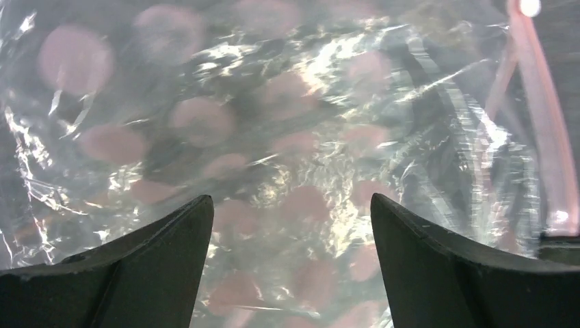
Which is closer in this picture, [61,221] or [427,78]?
[61,221]

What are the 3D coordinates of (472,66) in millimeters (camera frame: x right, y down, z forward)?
(170, -95, 281)

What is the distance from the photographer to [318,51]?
223 millimetres

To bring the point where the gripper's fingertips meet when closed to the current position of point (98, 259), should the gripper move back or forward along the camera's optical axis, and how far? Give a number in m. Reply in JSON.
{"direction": "back", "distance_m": 0.075}

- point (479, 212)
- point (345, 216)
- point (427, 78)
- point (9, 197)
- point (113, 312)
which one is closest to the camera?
point (113, 312)

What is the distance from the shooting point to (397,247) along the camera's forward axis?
0.362ft

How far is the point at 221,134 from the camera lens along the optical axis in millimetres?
201

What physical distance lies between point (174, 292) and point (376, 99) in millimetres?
205

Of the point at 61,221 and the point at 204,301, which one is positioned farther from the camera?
the point at 204,301

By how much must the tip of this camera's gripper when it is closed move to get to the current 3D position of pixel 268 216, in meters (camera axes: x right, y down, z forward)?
(-0.017, 0.019, 0.067)

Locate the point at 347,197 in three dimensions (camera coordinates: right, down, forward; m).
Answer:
(0.042, 0.026, 0.239)

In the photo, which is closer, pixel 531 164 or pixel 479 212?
pixel 479 212

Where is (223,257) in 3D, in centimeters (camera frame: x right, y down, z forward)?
(-5.0, 6.5, 20.6)

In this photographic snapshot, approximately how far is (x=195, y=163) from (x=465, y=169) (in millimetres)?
249

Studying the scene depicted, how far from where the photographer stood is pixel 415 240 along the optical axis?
94mm

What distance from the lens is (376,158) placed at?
0.811 feet

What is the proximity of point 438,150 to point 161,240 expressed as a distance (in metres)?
0.253

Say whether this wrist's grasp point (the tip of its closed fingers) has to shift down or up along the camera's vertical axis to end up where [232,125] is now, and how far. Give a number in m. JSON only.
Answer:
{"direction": "up", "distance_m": 0.046}

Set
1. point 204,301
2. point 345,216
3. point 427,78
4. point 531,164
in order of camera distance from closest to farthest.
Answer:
point 204,301 < point 345,216 < point 427,78 < point 531,164

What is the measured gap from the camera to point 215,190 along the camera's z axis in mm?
202

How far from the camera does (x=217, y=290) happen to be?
0.206 m

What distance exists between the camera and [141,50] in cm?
18.0

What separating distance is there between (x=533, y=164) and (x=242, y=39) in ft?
1.090

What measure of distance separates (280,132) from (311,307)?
14.0 cm

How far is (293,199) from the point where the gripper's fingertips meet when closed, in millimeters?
73

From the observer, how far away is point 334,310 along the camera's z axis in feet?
0.793

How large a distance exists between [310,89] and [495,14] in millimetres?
218
